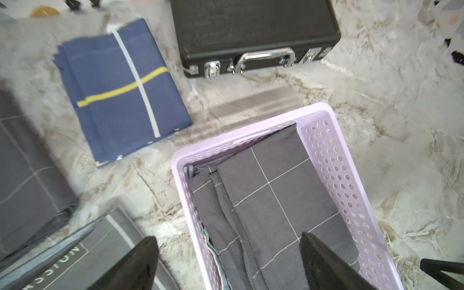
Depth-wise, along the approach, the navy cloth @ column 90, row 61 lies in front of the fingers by 0.255 metres.
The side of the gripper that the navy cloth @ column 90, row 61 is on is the left.
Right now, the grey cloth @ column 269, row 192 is 0.175 metres from the gripper tips.
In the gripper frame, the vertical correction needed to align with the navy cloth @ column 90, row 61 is 0.085 metres up.
